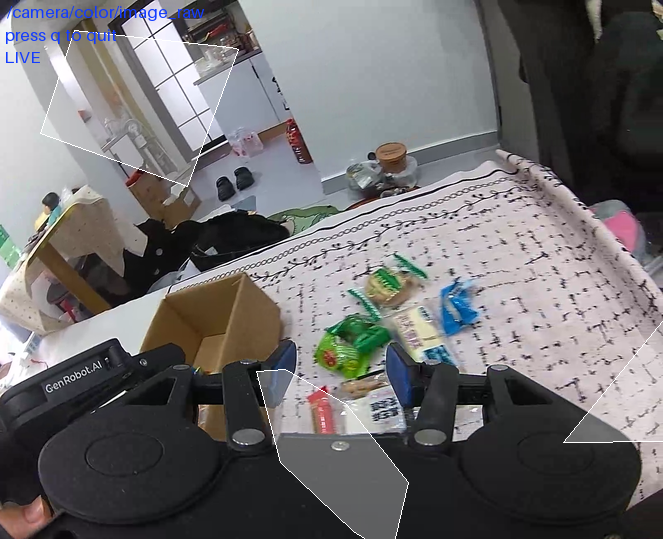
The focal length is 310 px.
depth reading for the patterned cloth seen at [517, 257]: 318 mm
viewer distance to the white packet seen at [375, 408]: 255 mm
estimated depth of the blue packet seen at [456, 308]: 286 mm
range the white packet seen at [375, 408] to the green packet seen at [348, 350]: 69 mm
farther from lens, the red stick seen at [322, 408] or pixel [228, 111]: Pixel [228, 111]
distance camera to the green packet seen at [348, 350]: 305 mm
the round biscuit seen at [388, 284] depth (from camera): 345 mm
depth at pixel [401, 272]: 347 mm
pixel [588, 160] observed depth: 261 mm
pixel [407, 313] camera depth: 310 mm
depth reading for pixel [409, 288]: 345 mm
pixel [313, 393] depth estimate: 297 mm
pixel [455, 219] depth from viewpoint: 393 mm
